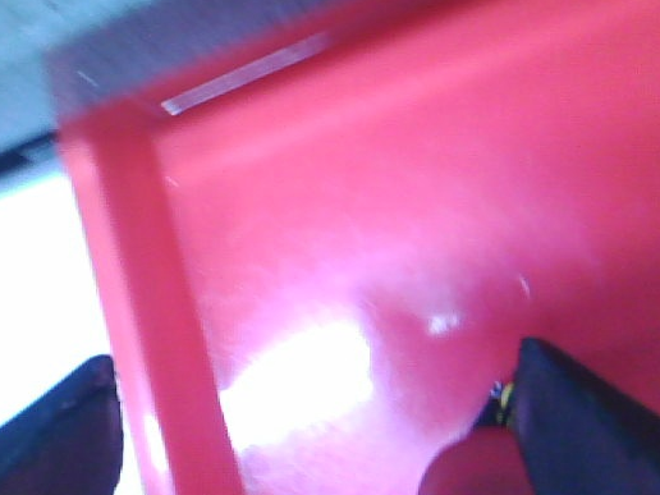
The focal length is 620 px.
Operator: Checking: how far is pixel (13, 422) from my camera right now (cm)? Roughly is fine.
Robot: I'd estimate 9cm.
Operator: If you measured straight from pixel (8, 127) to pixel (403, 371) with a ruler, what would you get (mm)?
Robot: Just about 164mm.
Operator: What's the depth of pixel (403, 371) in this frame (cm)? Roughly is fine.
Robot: The depth is 21cm.
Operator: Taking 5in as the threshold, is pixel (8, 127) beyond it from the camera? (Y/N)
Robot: Y
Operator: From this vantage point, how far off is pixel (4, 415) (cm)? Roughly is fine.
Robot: 26cm, roughly.
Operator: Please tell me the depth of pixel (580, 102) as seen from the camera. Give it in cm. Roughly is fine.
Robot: About 20cm.
